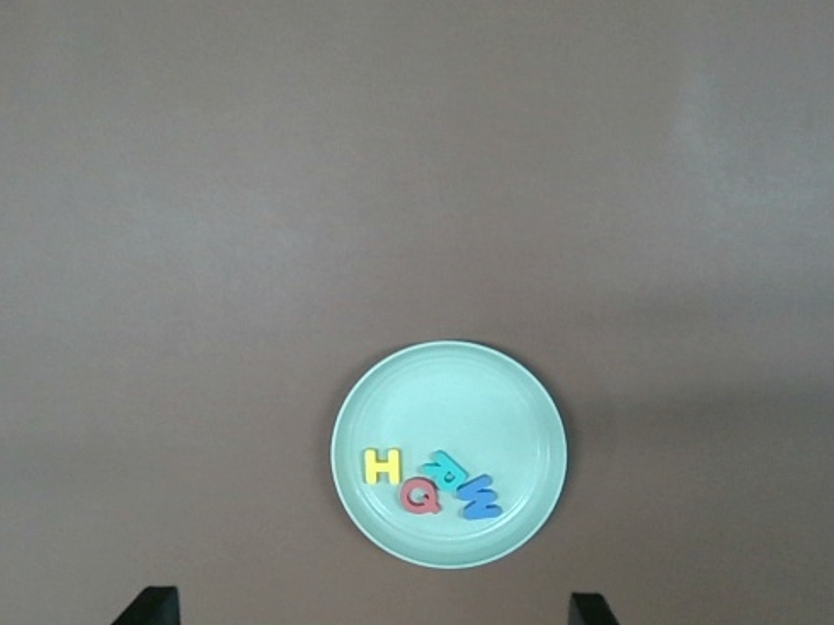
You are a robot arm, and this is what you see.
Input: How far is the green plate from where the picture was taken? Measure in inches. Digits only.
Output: 22.6
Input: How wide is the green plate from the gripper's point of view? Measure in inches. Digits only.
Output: 7.9
